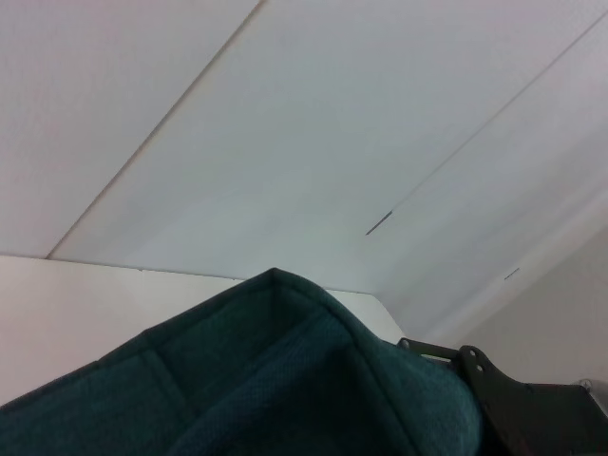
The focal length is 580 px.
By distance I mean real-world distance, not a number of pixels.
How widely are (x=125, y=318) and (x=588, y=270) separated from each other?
1.456 m

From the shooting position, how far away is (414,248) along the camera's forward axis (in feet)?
2.801

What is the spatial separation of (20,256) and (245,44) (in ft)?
0.711

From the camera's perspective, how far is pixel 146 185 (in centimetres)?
42.5

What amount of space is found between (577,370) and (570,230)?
476 millimetres

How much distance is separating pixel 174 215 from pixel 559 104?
508 millimetres

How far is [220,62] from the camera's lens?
0.369 meters

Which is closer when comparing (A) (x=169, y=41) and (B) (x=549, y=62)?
(A) (x=169, y=41)

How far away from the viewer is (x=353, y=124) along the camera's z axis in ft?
1.659

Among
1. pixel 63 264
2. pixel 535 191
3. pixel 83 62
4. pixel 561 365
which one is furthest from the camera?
pixel 561 365

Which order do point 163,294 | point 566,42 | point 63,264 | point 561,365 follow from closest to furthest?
point 63,264 < point 163,294 < point 566,42 < point 561,365

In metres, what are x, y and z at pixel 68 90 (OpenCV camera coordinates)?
(-0.128, -0.078, 0.327)

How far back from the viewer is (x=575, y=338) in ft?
5.206

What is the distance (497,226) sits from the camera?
992 mm

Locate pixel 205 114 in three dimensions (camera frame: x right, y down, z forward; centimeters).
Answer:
(-6.3, -8.0, 39.8)

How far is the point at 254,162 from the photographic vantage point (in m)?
0.471

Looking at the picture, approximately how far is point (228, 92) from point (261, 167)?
0.099 m

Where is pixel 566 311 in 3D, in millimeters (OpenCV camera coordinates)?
(733, 220, 1597)

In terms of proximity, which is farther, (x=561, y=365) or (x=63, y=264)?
(x=561, y=365)

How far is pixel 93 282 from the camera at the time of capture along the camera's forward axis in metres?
0.452

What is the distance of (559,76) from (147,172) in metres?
0.483

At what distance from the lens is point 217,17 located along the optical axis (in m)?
0.341
